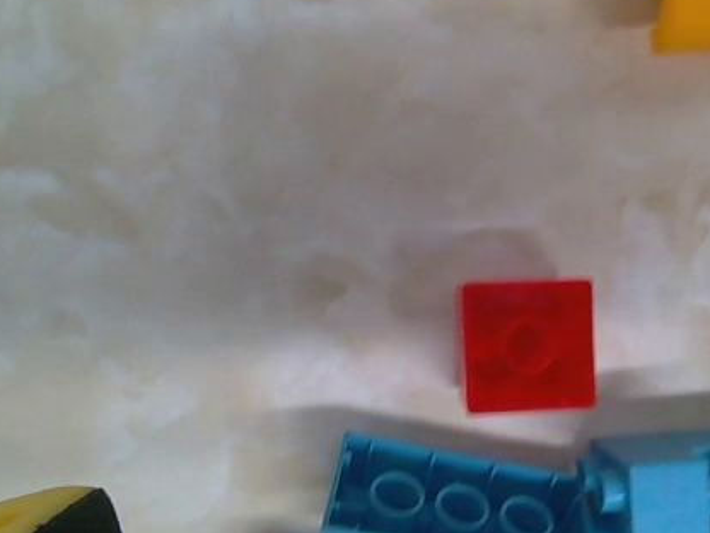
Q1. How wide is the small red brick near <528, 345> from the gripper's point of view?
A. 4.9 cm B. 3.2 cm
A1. B

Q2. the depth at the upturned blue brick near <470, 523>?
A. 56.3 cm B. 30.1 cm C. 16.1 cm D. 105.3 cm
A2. C

